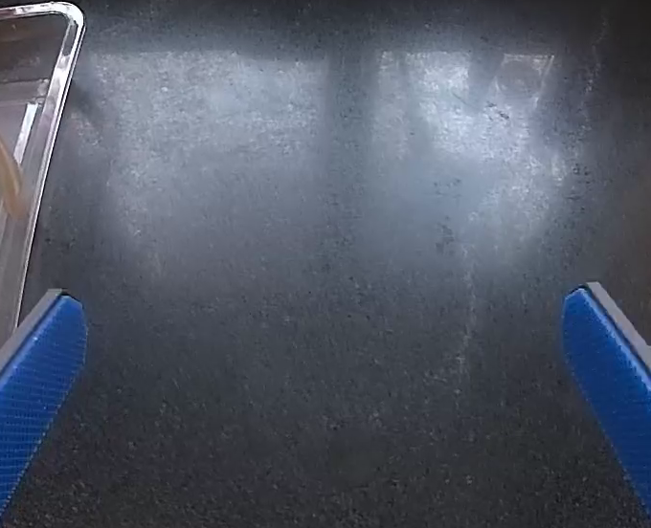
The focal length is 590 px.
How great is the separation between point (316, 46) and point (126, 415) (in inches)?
9.90

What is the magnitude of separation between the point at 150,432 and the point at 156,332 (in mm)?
50

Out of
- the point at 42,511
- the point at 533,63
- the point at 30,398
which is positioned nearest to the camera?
the point at 30,398

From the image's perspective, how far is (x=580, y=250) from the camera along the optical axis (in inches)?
11.79

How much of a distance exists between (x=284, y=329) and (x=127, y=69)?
200mm

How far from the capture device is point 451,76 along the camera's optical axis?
0.351 meters

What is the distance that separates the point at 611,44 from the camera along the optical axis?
0.370 meters

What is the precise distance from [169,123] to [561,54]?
26.4 cm

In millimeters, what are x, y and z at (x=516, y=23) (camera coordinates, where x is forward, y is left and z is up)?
(376, -137, 165)

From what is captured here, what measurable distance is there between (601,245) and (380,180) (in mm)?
129

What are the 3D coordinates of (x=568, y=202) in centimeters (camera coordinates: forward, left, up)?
(31.2, -13.7, 3.0)

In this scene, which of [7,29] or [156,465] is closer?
[156,465]

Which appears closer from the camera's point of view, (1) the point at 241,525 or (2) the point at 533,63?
(1) the point at 241,525

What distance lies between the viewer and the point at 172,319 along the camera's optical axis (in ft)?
0.918

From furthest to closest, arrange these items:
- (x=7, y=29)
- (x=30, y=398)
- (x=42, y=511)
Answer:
(x=7, y=29) > (x=42, y=511) > (x=30, y=398)

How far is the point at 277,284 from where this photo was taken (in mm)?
290

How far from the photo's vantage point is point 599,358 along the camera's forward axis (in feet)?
0.331

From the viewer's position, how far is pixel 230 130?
330 mm

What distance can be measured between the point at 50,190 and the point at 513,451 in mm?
277

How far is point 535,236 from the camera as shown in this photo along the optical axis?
30.3cm

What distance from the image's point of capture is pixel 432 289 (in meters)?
0.290

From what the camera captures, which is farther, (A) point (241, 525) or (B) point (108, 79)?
(B) point (108, 79)

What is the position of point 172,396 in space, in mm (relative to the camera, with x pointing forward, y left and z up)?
(264, 69, -64)
